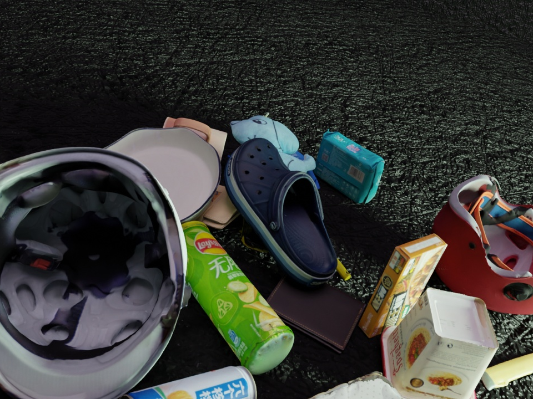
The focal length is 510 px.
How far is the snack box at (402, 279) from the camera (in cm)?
66.9
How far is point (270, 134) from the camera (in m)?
0.86
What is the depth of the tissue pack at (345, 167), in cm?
94.4
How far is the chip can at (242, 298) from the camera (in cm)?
64.6
